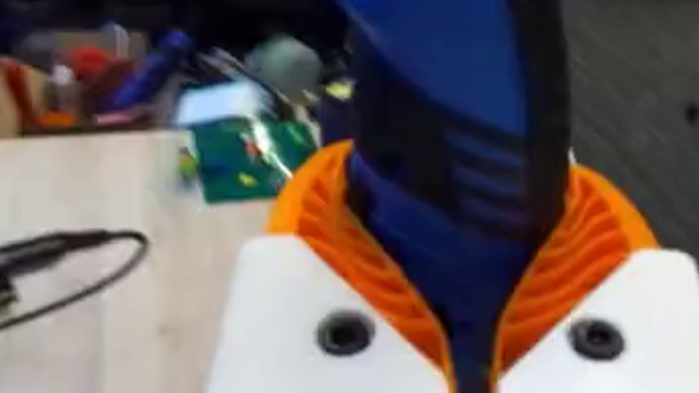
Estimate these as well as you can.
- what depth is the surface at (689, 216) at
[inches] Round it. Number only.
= 99
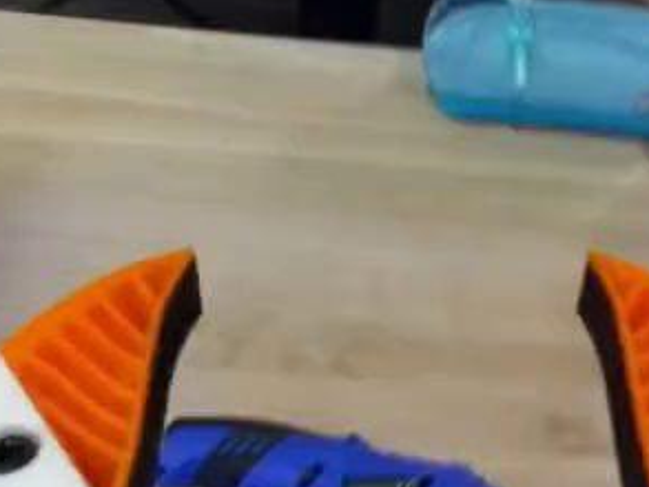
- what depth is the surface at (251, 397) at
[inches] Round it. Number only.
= 21
